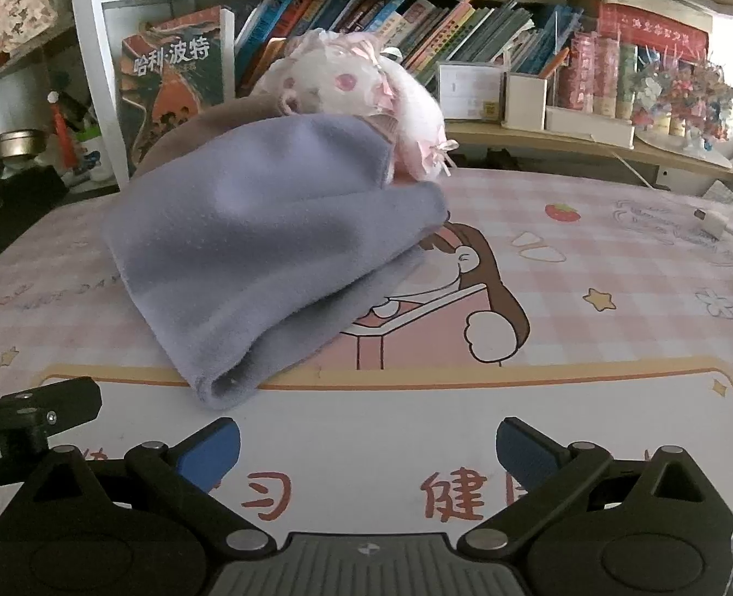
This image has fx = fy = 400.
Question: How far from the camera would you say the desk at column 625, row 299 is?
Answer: 260 mm

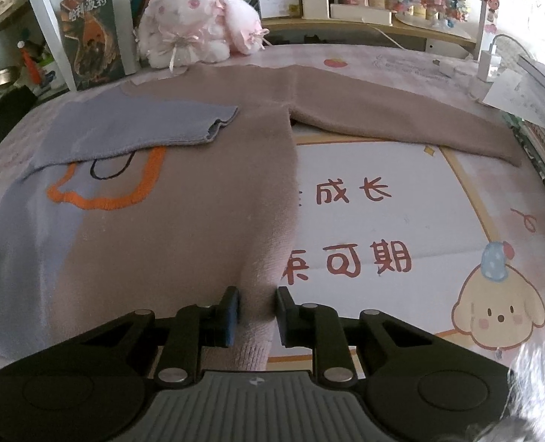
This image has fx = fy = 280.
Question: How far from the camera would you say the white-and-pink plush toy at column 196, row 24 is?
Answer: 364 mm

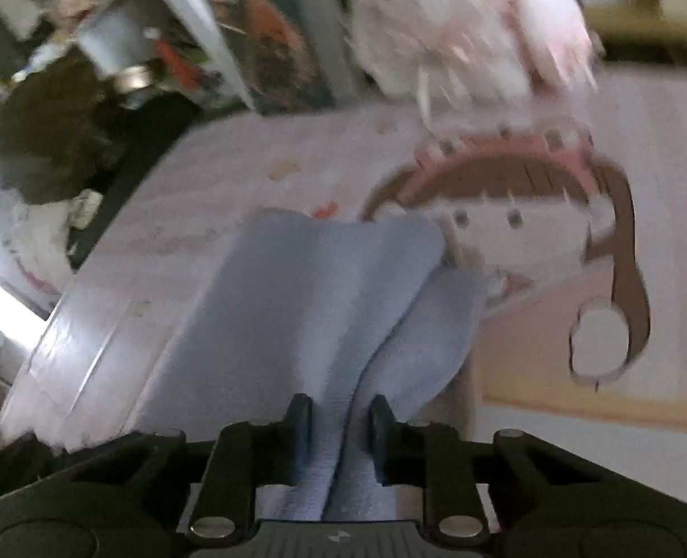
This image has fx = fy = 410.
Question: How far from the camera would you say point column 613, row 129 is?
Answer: 256 mm

